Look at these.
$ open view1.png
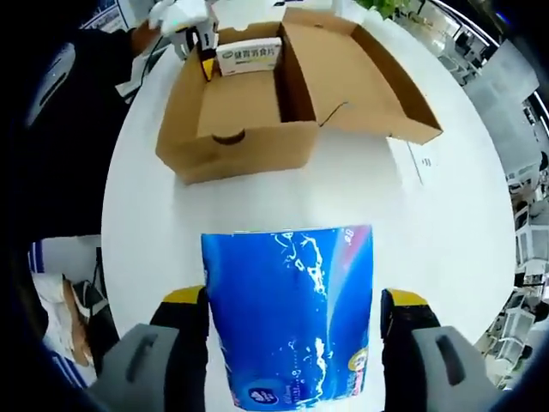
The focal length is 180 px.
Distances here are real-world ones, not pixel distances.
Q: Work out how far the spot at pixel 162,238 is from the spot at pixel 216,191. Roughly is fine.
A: 103 mm
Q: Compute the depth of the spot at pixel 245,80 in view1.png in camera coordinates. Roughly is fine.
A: 262 mm
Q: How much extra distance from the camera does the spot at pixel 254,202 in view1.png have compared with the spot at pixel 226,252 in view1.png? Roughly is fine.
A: 134 mm
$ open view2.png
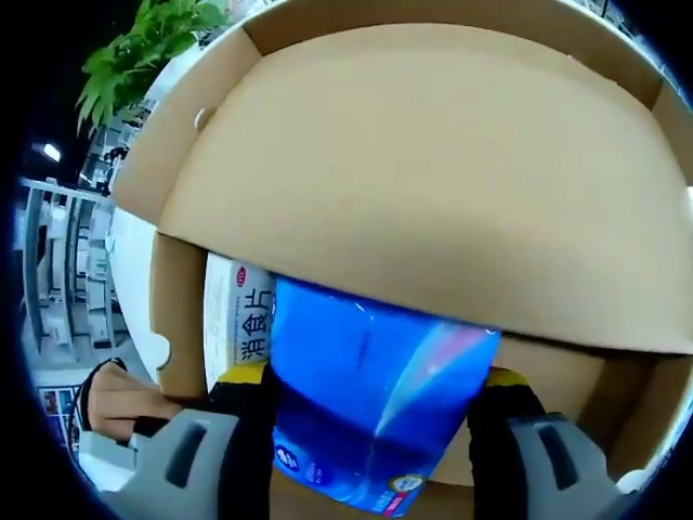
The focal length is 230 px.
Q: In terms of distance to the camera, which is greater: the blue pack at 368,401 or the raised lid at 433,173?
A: the blue pack
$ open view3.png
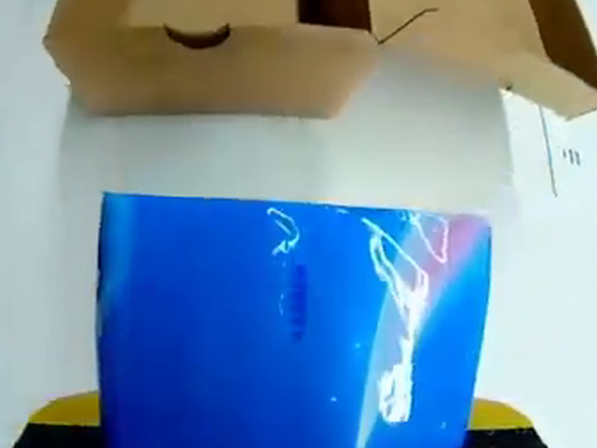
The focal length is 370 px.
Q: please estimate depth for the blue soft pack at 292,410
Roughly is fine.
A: 60 mm
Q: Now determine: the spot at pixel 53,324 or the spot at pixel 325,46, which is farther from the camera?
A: the spot at pixel 53,324
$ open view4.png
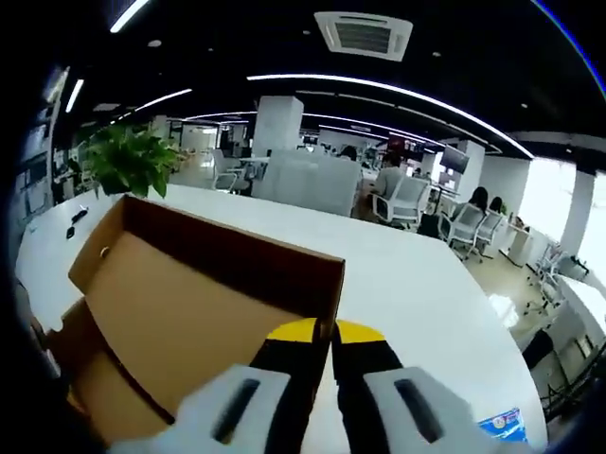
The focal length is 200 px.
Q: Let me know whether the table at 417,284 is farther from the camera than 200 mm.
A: yes
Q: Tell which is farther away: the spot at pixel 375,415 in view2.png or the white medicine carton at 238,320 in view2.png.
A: the white medicine carton at 238,320 in view2.png
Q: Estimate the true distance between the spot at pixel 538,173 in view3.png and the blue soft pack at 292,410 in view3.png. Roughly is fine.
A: 288 mm
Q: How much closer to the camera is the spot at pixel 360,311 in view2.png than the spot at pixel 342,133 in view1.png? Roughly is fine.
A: 164 mm
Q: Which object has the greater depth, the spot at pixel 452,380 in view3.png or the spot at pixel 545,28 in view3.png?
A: the spot at pixel 545,28 in view3.png
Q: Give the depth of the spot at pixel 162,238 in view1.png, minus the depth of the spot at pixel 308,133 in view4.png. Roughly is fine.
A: -4857 mm
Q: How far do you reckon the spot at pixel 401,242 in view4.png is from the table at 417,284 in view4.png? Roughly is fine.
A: 266 mm
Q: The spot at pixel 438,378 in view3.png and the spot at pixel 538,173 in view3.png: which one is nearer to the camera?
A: the spot at pixel 438,378 in view3.png
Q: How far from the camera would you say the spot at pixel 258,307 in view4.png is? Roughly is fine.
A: 139 mm
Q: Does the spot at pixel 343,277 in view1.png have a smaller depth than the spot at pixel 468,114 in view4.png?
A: yes
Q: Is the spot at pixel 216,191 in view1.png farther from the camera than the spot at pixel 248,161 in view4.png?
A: no
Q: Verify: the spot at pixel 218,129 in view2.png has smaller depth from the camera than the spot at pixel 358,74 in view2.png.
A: no
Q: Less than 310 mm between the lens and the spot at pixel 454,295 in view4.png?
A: no
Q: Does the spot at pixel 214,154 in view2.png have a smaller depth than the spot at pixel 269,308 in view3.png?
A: no
